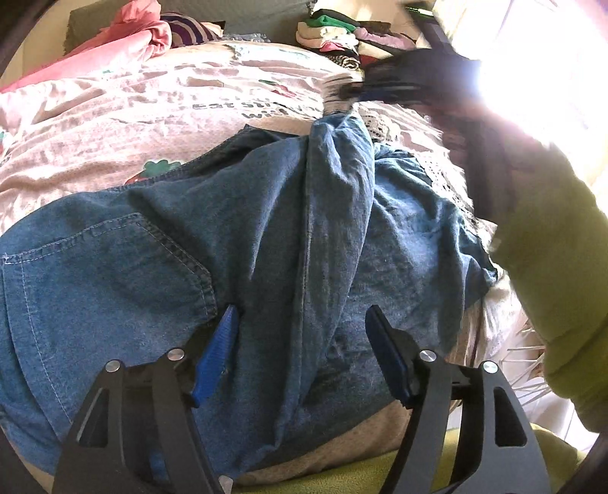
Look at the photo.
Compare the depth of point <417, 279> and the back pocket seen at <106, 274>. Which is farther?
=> point <417, 279>
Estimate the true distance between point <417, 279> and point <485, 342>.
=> roughly 118 mm
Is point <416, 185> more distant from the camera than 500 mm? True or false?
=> false
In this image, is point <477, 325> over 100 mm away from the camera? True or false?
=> true
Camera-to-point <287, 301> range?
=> roughly 117 mm
